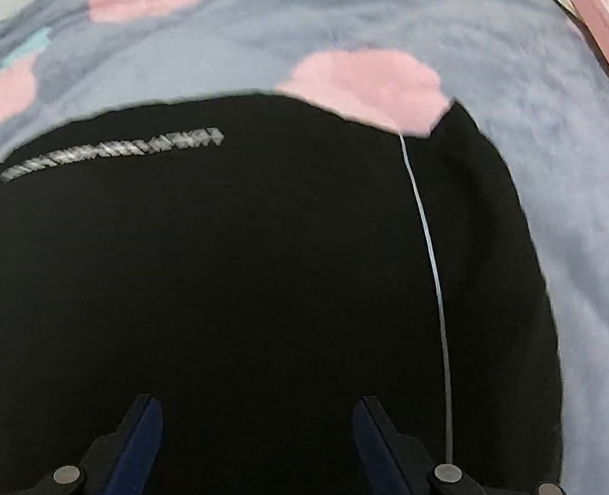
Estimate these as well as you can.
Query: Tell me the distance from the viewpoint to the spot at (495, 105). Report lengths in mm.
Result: 324 millimetres.
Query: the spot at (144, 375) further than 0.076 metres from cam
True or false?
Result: true
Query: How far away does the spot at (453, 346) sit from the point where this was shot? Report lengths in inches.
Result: Roughly 7.9 inches from the viewpoint.
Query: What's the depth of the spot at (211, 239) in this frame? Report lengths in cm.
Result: Somewhere near 20.6 centimetres.
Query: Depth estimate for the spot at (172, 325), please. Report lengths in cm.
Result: Roughly 18.6 centimetres from the viewpoint.
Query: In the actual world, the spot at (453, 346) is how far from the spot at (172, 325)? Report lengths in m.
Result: ~0.161 metres
